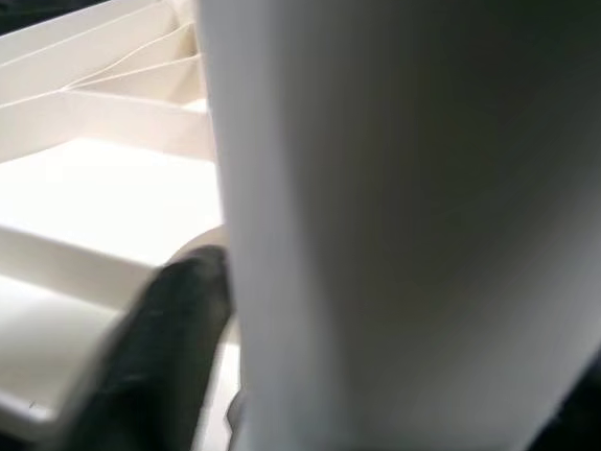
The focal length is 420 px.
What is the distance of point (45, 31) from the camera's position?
34.1 cm

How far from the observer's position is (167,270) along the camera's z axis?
0.078 meters

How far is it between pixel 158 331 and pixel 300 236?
2.7 centimetres

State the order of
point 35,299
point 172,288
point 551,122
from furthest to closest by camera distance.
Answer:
point 35,299 → point 172,288 → point 551,122

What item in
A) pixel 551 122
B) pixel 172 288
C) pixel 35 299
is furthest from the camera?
pixel 35 299

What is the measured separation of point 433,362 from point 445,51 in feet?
0.138

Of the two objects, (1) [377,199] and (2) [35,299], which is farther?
(2) [35,299]

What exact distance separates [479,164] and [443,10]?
0.67 inches

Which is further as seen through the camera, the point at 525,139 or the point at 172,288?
the point at 172,288

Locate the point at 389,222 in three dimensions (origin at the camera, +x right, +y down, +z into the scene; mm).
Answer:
(11, 0, 53)

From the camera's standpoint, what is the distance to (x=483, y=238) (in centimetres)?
5.2

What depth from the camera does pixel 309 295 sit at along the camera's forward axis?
0.064 metres

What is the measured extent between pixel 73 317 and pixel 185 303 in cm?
11.0

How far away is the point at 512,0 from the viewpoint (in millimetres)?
41

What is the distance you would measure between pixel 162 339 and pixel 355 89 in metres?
0.046

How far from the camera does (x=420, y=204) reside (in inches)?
2.02

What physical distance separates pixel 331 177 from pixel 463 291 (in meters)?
0.023

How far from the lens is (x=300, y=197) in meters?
0.058

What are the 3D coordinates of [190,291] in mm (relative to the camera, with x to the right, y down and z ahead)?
(-19, 11, 73)

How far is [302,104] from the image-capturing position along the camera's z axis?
0.176 ft

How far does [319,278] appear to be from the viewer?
62 mm

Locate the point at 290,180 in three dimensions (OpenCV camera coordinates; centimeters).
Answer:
(-0.1, -0.6, 5.8)
